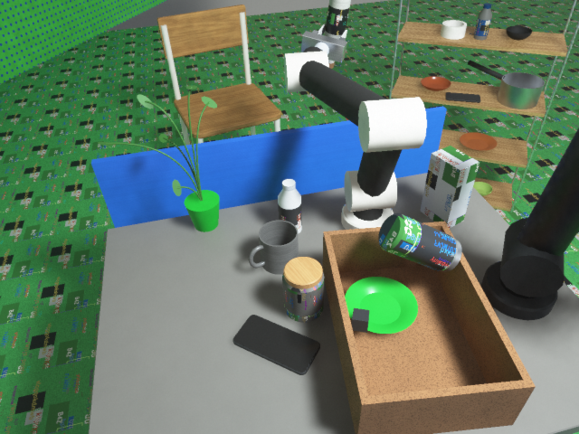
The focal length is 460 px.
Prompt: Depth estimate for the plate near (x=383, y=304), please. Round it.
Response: About 0.95 m

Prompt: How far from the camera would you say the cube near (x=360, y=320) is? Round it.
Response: About 0.86 m

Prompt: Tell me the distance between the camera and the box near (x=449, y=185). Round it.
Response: About 1.06 m

